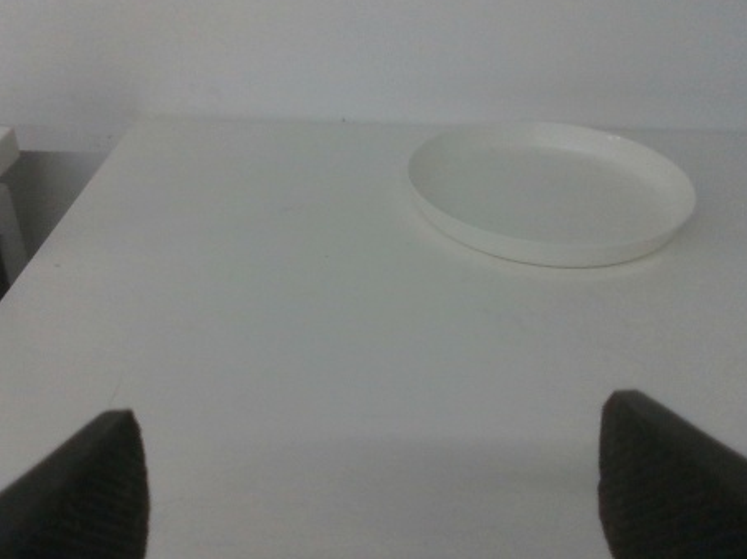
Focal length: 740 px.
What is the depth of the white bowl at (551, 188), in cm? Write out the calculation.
Real span ≈ 18.1 cm
Edges: (409, 177), (691, 212)
Span in pixels = √((691 − 409)² + (212 − 177)²) = 284 px
Distance = focal length × real span ÷ span in pixels = 740 × 18.1 ÷ 284 = 47.2 cm
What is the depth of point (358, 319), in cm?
39.5
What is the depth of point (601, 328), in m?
0.388
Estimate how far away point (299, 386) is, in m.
0.349
